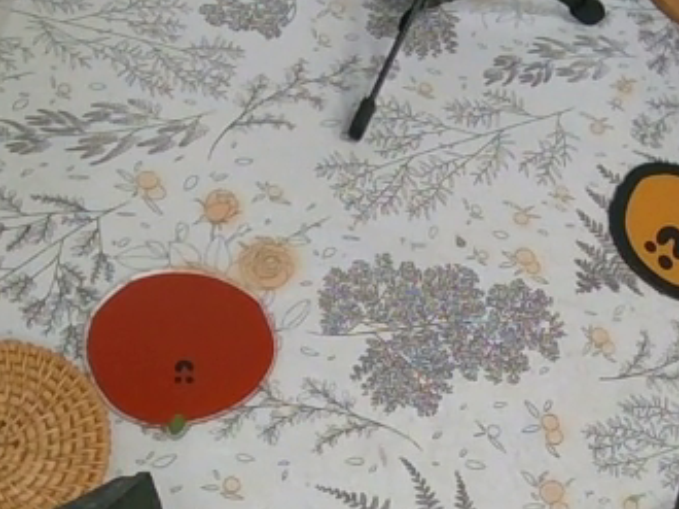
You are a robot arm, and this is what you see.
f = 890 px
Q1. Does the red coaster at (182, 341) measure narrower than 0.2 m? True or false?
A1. True.

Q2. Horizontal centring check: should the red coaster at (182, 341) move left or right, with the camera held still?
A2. Right.

